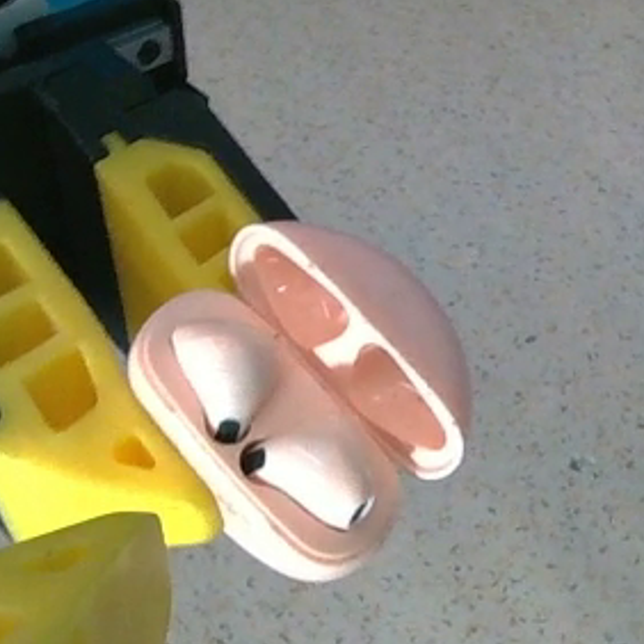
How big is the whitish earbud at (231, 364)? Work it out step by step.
Physical span ≈ 1.6 cm
Opposite edges: (211, 320), (255, 415)
Span in the image = sqrt((255 - 211)^2 + (415 - 320)^2) = 105 px
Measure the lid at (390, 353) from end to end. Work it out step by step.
Physical span ≈ 4.1 cm
Opposite edges: (268, 223), (464, 431)
Span in the image = sqrt((464 - 268)^2 + (431 - 223)^2) = 286 px
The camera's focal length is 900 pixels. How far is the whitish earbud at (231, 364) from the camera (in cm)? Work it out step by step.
Depth = focal length * physical span / span in the image = 900 * 1.6 / 105 = 13.7 cm
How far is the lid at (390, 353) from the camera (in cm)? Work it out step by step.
Depth = focal length * physical span / span in the image = 900 * 4.1 / 286 = 12.9 cm
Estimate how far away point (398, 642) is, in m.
0.313
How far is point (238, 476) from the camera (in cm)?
12.7
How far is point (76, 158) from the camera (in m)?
0.163
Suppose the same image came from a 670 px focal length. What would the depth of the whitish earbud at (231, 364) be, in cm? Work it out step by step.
Depth = focal length * physical span / span in the image = 670 * 1.6 / 105 = 10.2 cm
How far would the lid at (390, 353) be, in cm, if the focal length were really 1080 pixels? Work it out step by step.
Depth = focal length * physical span / span in the image = 1080 * 4.1 / 286 = 15.5 cm
